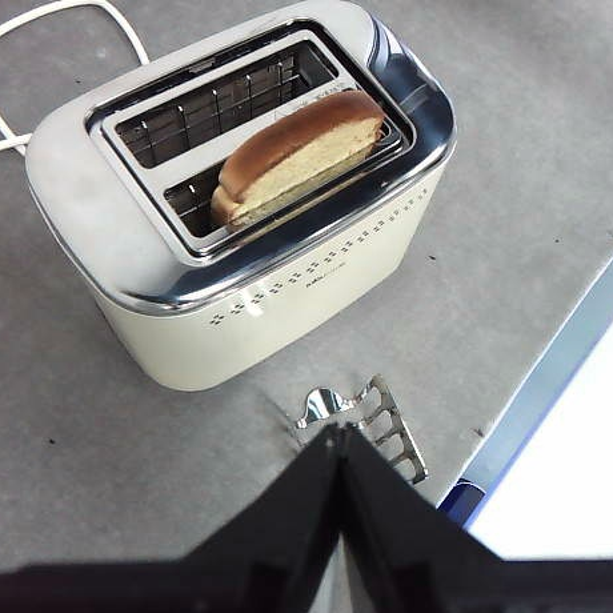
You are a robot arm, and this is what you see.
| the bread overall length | 4.1 in |
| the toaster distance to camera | 12.5 in |
